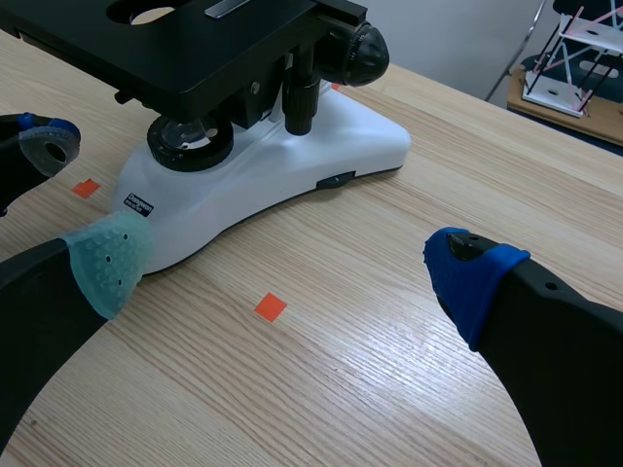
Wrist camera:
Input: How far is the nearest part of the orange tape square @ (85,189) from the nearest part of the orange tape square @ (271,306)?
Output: 19.6 cm
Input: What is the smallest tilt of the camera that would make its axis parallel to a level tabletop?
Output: 56 degrees
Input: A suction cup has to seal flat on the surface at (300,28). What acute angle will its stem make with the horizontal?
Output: 2 degrees
